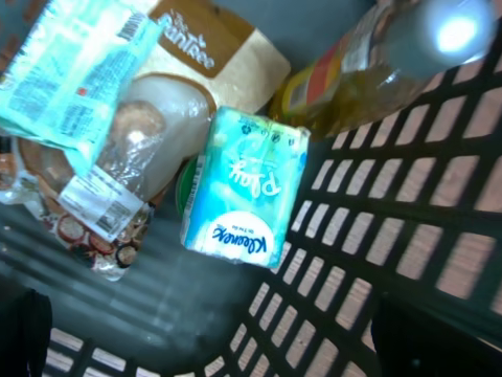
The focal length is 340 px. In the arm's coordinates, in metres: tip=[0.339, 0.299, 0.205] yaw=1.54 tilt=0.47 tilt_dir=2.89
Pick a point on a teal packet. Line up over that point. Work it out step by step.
Teal packet: at (51, 101)
Going straight down, the gripper lands at: (187, 255)
Offset right in the picture ≈ -0.083 m
Offset up in the picture ≈ 0.087 m
Picture right, in the arm's axes = (cos(yaw), sin(yaw)) = (cos(1.54), sin(1.54)) = (0.031, 1.000)
Picture up, in the arm's axes = (-sin(yaw), cos(yaw)) = (-1.000, 0.031)
Move = offset right * picture right + offset up * picture up = -0.083 * (0.031, 1.000) + 0.087 * (-1.000, 0.031) = (-0.090, -0.080) m
Target = tip + move = (0.339, 0.299) + (-0.090, -0.080) = (0.249, 0.219) m
Distance to move = sqrt((-0.090)^2 + (-0.080)^2) = 0.120 m
Lined up already (within 0.02 m)? 0.120 >= 0.02, so no
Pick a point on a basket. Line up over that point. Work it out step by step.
Basket: at (416, 225)
Going straight down, the gripper lands at: (187, 255)
Offset right in the picture ≈ 0.109 m
Offset up in the picture ≈ 0.017 m
Picture right, in the arm's axes = (cos(yaw), sin(yaw)) = (cos(1.54), sin(1.54)) = (0.031, 1.000)
Picture up, in the arm's axes = (-sin(yaw), cos(yaw)) = (-1.000, 0.031)
Move = offset right * picture right + offset up * picture up = 0.109 * (0.031, 1.000) + 0.017 * (-1.000, 0.031) = (-0.014, 0.110) m
Target = tip + move = (0.339, 0.299) + (-0.014, 0.110) = (0.325, 0.409) m
Distance to move = sqrt((-0.014)^2 + 0.110^2) = 0.111 m
Lined up already (within 0.02 m)? 0.111 >= 0.02, so no
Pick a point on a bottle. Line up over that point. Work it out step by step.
Bottle: at (413, 38)
Going straight down, the gripper lands at: (187, 255)
Offset right in the picture ≈ 0.084 m
Offset up in the picture ≈ 0.094 m
Picture right, in the arm's axes = (cos(yaw), sin(yaw)) = (cos(1.54), sin(1.54)) = (0.031, 1.000)
Picture up, in the arm's axes = (-sin(yaw), cos(yaw)) = (-1.000, 0.031)
Move = offset right * picture right + offset up * picture up = 0.084 * (0.031, 1.000) + 0.094 * (-1.000, 0.031) = (-0.091, 0.087) m
Target = tip + move = (0.339, 0.299) + (-0.091, 0.087) = (0.248, 0.386) m
Distance to move = sqrt((-0.091)^2 + 0.087^2) = 0.126 m
Lined up already (within 0.02 m)? 0.126 >= 0.02, so no
